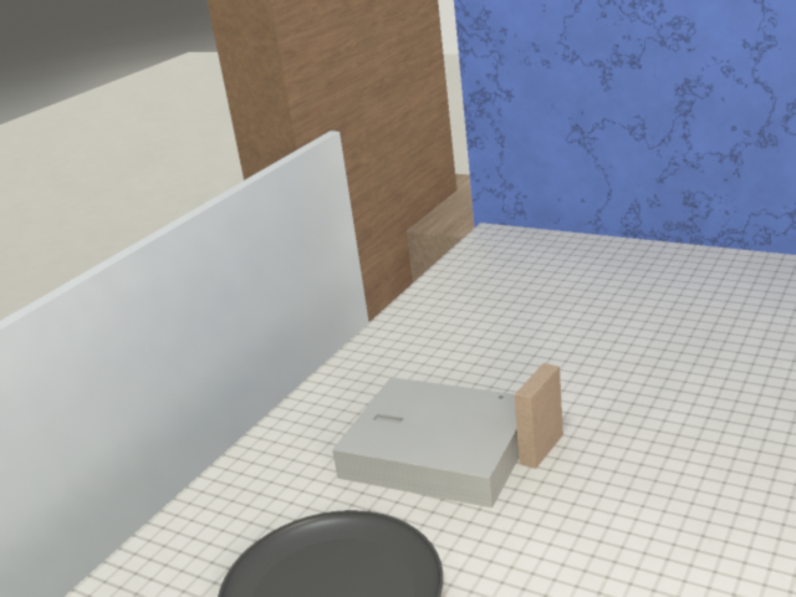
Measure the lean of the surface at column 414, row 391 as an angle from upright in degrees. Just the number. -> 90
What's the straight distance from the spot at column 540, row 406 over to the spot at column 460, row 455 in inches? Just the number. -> 3.8
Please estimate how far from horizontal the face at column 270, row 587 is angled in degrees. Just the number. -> 0
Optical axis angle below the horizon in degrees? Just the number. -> 27
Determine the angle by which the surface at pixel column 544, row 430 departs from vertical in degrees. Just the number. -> 0
